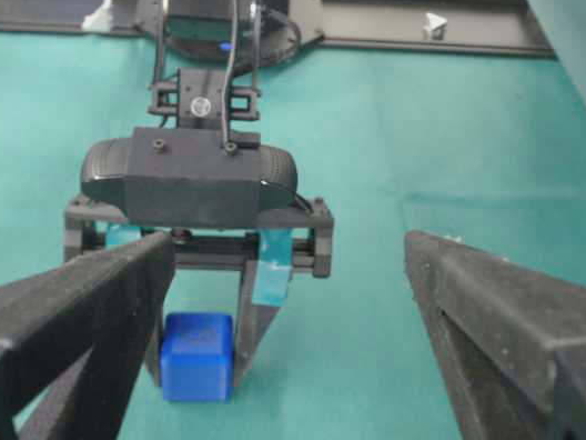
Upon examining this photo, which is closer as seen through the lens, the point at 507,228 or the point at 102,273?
the point at 102,273

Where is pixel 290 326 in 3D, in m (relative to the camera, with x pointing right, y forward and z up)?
(-0.002, 0.474, -0.069)

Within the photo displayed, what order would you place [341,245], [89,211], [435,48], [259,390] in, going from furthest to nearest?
[435,48] > [341,245] > [259,390] > [89,211]

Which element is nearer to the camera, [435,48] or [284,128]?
[284,128]

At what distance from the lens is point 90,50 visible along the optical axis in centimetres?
70.0

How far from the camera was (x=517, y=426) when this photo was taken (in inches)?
4.65

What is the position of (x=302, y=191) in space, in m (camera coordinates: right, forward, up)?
(0.008, 0.576, 0.023)

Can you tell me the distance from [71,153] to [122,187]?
309 mm

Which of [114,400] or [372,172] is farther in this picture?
[372,172]

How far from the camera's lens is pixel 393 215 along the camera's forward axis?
56.9cm

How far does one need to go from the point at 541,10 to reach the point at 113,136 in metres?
0.499

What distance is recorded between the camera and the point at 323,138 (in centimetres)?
63.6

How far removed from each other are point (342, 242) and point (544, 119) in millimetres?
285

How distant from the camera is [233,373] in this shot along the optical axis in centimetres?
40.4

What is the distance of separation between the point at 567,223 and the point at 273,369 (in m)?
0.287

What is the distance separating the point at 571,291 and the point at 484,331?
1.4 cm

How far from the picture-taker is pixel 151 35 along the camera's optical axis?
0.709 m

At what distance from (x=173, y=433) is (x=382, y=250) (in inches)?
8.31

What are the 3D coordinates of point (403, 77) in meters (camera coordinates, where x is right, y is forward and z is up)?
(0.111, 0.727, 0.144)

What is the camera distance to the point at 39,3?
756mm

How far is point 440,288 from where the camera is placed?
0.438 ft

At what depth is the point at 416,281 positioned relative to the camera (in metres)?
0.151

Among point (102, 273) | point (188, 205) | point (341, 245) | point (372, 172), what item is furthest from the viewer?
point (372, 172)
